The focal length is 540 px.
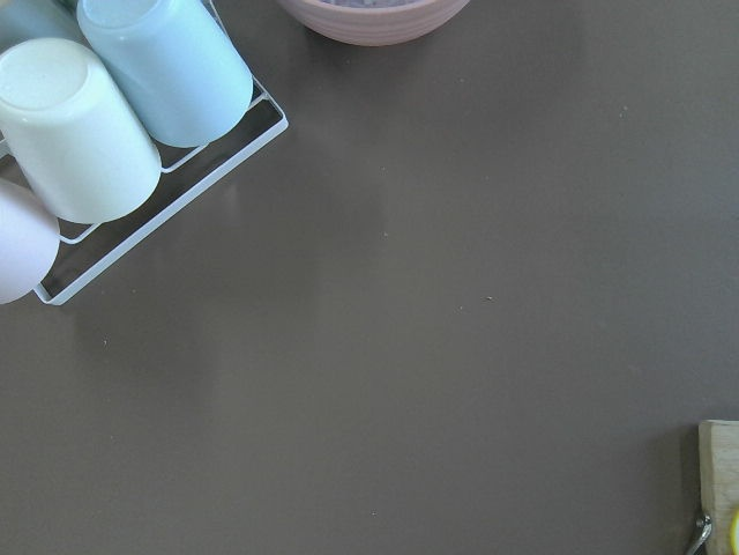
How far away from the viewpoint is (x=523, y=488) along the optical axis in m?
0.375

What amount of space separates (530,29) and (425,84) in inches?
3.79

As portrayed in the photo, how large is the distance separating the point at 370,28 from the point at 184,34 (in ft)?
0.415

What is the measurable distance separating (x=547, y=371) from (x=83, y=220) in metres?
0.322

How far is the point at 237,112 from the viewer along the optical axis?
32.8 centimetres

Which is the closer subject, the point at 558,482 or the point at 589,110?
the point at 558,482

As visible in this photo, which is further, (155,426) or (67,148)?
(155,426)

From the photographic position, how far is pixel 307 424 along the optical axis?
1.264 ft

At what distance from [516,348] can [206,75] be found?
272mm

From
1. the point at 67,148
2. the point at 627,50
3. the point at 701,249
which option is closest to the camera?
the point at 67,148

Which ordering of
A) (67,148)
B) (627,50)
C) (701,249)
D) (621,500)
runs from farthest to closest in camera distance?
(627,50), (701,249), (621,500), (67,148)

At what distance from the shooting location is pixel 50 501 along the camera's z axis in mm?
381

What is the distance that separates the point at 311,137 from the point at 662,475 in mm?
355

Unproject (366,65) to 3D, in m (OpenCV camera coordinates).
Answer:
(-0.003, -0.171, 0.427)

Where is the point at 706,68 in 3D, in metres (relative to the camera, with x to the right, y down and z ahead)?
(0.263, -0.166, 0.419)

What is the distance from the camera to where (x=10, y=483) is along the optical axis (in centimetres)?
38.3

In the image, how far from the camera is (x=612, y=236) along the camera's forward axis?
40.1cm

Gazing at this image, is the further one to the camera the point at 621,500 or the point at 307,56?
the point at 307,56

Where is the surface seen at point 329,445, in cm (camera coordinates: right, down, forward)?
(-2.9, 11.7, 38.3)

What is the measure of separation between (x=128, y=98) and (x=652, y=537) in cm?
43.6

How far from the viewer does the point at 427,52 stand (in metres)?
0.427

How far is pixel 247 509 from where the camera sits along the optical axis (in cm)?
37.7

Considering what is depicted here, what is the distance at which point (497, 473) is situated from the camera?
0.377m
